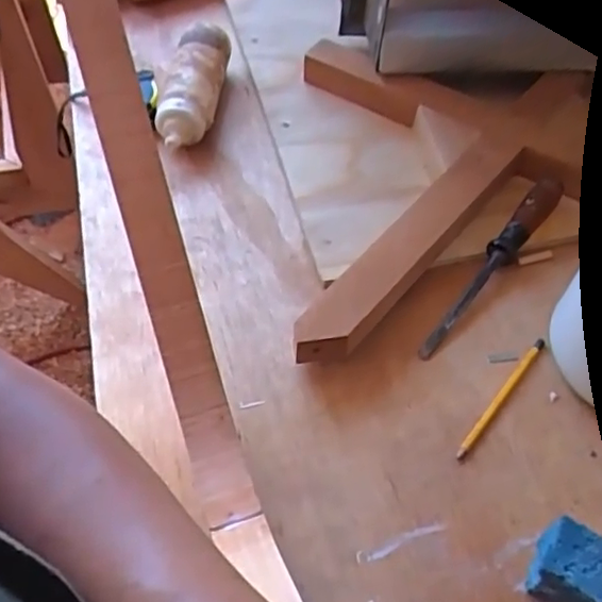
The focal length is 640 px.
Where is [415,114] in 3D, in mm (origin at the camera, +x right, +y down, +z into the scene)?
(134, -219, 754)

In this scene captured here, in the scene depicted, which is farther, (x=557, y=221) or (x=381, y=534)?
(x=557, y=221)

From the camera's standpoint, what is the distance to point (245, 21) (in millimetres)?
871

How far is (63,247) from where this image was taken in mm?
1710

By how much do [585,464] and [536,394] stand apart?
0.236 ft

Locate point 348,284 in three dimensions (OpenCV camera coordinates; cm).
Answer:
(4.3, -1.5, 58.5)

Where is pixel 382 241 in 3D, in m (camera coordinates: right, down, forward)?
(0.078, -0.057, 0.616)

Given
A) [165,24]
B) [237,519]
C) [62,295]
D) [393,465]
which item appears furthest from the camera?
[62,295]

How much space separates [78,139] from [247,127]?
0.21 meters

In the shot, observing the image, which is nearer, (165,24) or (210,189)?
(210,189)

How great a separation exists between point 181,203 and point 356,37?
0.32 metres

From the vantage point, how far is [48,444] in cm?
29.0

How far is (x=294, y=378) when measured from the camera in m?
0.59

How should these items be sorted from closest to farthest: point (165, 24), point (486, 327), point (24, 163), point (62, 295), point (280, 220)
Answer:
point (486, 327) < point (280, 220) < point (165, 24) < point (24, 163) < point (62, 295)

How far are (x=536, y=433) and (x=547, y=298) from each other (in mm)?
145

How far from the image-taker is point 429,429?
567mm

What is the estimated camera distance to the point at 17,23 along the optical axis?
0.94 m

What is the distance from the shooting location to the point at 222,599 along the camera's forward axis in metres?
0.25

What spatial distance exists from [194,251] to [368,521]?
32.5 centimetres

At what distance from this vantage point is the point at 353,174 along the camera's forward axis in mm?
715

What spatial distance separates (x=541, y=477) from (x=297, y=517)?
0.21m

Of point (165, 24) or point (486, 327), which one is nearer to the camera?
point (486, 327)

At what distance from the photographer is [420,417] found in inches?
22.63
